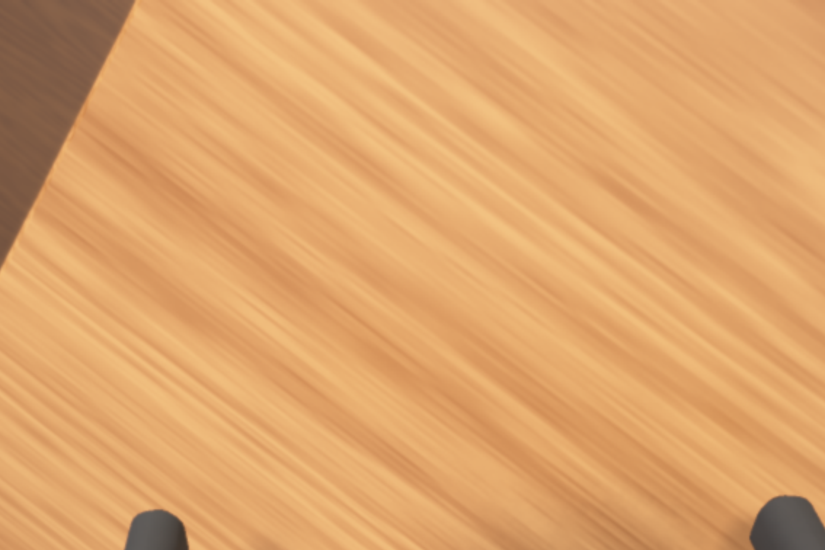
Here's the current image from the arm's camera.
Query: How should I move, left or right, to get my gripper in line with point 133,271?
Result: Pretty sure it's left.
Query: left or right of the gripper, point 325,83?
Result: My answer: left.
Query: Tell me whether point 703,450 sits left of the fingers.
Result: no
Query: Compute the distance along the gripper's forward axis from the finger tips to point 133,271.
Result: Approx. 5.7 centimetres.
